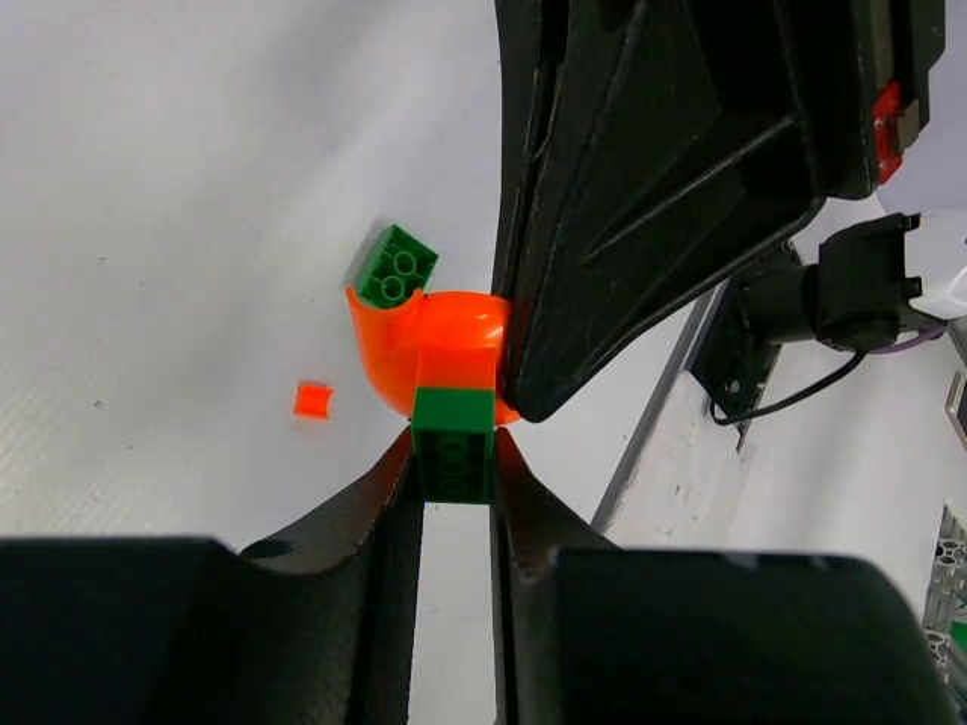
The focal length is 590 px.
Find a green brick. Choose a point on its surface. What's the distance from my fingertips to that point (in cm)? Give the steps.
Where the fingertips would meet: at (457, 436), depth ~ 14.9 cm
Green brick: at (401, 263), depth ~ 33.1 cm
Forward = object depth - fingertip depth = 33.1 - 14.9 = 18.2 cm
Right of the fingertips ~ -3.9 cm
Down from the fingertips ~ -7.5 cm
Total distance = sqrt(forward**2 + right**2 + down**2) = sqrt(18.2**2 + (-3.9)**2 + (-7.5)**2) = 20.1 cm
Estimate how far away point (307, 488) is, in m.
0.304
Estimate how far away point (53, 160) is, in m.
0.254
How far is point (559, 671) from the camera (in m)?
0.032
